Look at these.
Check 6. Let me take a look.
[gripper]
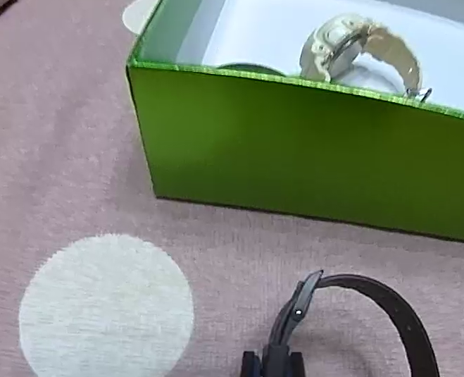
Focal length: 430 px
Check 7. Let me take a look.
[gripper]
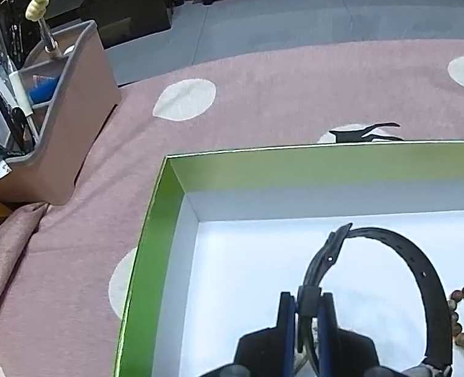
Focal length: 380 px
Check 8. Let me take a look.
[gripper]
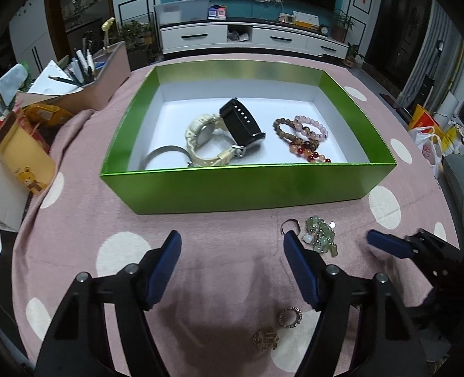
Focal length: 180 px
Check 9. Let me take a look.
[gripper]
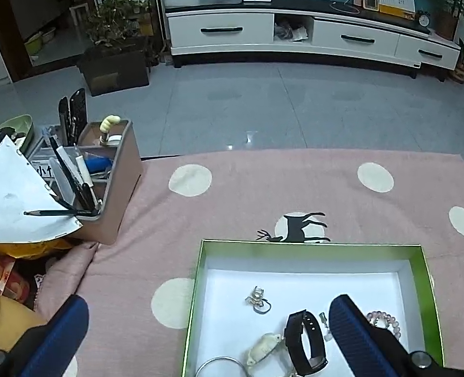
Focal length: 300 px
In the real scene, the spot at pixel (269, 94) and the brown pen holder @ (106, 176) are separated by 123.4 cm, point to point.
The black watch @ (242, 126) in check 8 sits 18.7 cm from the camera.
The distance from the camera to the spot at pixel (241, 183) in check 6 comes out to 16.9 cm.
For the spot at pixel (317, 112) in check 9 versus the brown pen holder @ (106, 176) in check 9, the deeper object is the spot at pixel (317, 112) in check 9.
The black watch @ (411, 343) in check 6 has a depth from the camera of 12.1 cm.
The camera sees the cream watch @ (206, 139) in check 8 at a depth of 21.6 cm.
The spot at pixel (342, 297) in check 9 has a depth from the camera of 10.3 cm.
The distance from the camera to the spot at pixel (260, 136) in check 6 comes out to 14.4 cm.
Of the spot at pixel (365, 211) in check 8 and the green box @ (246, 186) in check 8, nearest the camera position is the green box @ (246, 186) in check 8.
